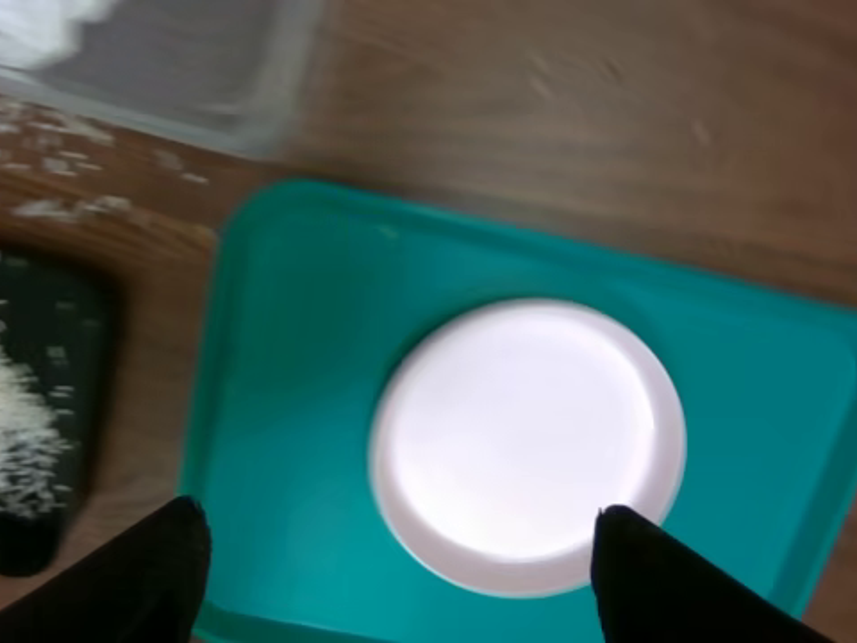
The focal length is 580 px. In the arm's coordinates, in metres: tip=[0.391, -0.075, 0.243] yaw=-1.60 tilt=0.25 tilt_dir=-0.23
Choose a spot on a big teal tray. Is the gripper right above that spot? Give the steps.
Big teal tray: pixel (352, 268)
Where the gripper would land: (383, 292)
Offset right in the image ≈ -0.017 m
Offset up in the image ≈ 0.013 m
Image right, in the arm's axes = (cos(yaw), sin(yaw)) = (cos(-1.60), sin(-1.60)) = (-0.029, -1.000)
Image up, in the arm's axes = (-sin(yaw), cos(yaw)) = (1.000, -0.029)
Move = offset right × image right + offset up × image up = -0.017 × (-0.029, -1.000) + 0.013 × (1.000, -0.029) = (0.013, 0.017) m
Goal = tip + move = (0.391, -0.075) + (0.013, 0.017) = (0.404, -0.058) m
Length of the move = √(0.013² + 0.017²) = 0.021 m
Lined up (within 0.02 m)? 0.021 ≥ 0.02, so no
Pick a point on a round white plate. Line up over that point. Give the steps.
Round white plate: pixel (531, 418)
Where the gripper would land: (383, 292)
Offset right in the image ≈ 0.091 m
Offset up in the image ≈ -0.077 m
Image right, in the arm's axes = (cos(yaw), sin(yaw)) = (cos(-1.60), sin(-1.60)) = (-0.029, -1.000)
Image up, in the arm's axes = (-sin(yaw), cos(yaw)) = (1.000, -0.029)
Move = offset right × image right + offset up × image up = 0.091 × (-0.029, -1.000) + (-0.077) × (1.000, -0.029) = (-0.080, -0.089) m
Goal = tip + move = (0.391, -0.075) + (-0.080, -0.089) = (0.311, -0.164) m
Length of the move = √((-0.080)² + (-0.089)²) = 0.120 m
Lined up before moving (within 0.02 m)? 0.120 ≥ 0.02, so no
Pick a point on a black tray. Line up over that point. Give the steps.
Black tray: pixel (58, 311)
Where the gripper would land: (383, 292)
Offset right in the image ≈ -0.189 m
Offset up in the image ≈ -0.013 m
Image right, in the arm's axes = (cos(yaw), sin(yaw)) = (cos(-1.60), sin(-1.60)) = (-0.029, -1.000)
Image up, in the arm's axes = (-sin(yaw), cos(yaw)) = (1.000, -0.029)
Move = offset right × image right + offset up × image up = -0.189 × (-0.029, -1.000) + (-0.013) × (1.000, -0.029) = (-0.008, 0.189) m
Goal = tip + move = (0.391, -0.075) + (-0.008, 0.189) = (0.383, 0.114) m
Length of the move = √((-0.008)² + 0.189²) = 0.189 m
Lined up before moving (within 0.02 m)? 0.189 ≥ 0.02, so no
